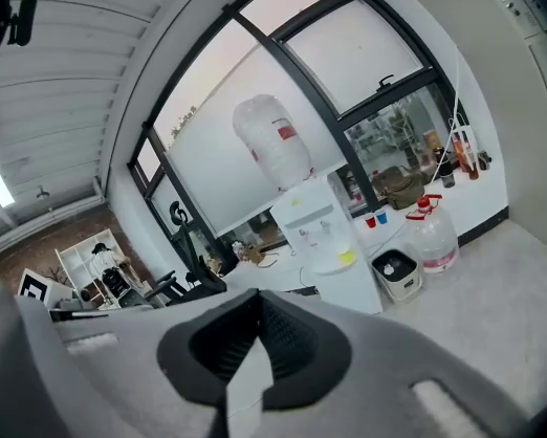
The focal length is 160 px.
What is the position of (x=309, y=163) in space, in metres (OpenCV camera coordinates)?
(0.178, -0.264, 0.740)

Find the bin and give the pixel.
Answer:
(400, 275)

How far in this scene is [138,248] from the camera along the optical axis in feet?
7.830

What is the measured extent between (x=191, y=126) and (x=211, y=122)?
29.0 cm

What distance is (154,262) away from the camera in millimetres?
2284

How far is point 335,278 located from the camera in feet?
2.569

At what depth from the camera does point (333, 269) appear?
0.750 m

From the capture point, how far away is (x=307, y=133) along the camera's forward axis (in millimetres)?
1105

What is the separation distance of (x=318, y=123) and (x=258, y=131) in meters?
0.628

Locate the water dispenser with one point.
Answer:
(324,241)

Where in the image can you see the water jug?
(438, 238)

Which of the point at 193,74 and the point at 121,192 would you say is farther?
the point at 121,192

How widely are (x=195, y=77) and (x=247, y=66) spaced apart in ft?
2.115

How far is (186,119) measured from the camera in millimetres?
1420

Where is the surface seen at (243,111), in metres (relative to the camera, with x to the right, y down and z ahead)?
(-0.128, -0.496, 0.634)

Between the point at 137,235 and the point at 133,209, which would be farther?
the point at 137,235

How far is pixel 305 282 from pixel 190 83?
225.5cm

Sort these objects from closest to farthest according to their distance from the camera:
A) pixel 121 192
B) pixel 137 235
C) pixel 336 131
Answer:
pixel 336 131 → pixel 121 192 → pixel 137 235

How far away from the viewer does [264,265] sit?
4.500ft

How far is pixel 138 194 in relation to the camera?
81.15 inches
